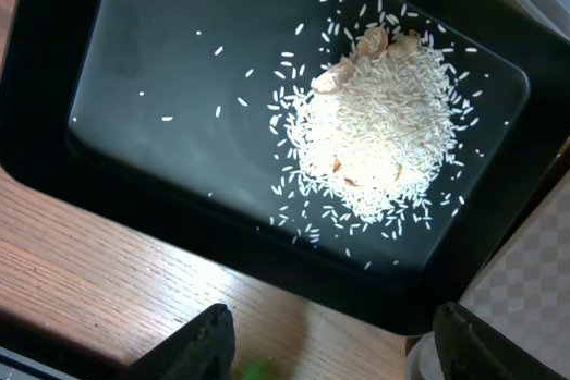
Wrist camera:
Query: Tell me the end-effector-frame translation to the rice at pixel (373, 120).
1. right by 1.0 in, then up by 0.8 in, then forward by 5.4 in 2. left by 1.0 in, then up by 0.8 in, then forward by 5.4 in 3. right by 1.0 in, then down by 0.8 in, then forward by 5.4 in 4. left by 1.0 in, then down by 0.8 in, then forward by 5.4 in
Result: 1.
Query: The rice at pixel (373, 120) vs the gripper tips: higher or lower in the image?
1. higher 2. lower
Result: 1.
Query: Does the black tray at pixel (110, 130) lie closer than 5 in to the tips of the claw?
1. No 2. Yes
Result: 1.
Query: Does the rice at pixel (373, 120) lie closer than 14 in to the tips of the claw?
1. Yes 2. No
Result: 1.
